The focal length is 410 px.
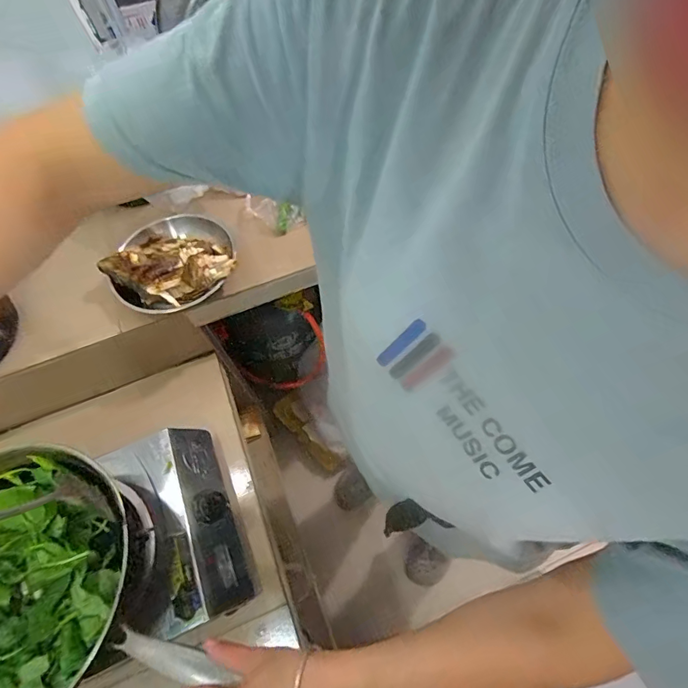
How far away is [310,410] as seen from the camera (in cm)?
120.3

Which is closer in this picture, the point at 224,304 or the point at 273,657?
the point at 273,657

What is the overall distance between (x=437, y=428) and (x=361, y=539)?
1119mm

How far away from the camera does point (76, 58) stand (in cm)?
83.4

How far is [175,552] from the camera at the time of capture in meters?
0.58

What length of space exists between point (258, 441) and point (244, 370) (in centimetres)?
20.8

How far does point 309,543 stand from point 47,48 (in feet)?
4.30

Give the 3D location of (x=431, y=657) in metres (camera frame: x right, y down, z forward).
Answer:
(0.072, 0.259, 0.336)

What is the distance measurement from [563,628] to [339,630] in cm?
98.5

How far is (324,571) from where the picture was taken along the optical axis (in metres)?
1.17

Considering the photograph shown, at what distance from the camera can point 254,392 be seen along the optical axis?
1098 millimetres

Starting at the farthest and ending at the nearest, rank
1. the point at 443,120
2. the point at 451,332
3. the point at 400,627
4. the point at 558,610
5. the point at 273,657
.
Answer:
the point at 400,627 → the point at 273,657 → the point at 558,610 → the point at 451,332 → the point at 443,120

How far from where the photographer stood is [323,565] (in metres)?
1.17

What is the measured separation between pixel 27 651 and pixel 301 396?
776 mm

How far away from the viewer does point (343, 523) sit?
1240mm

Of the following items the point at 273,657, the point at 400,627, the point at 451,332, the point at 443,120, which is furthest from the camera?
the point at 400,627

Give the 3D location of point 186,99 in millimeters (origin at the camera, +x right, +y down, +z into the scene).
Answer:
(-87, -135, 224)

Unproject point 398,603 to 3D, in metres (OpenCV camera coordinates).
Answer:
(0.154, 0.737, 1.155)

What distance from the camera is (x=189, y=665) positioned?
0.40 meters

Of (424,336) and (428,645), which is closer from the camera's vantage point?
(424,336)

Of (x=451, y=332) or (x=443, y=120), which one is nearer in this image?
(x=443, y=120)

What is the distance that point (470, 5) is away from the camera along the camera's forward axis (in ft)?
0.55

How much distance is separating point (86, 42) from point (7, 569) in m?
0.95
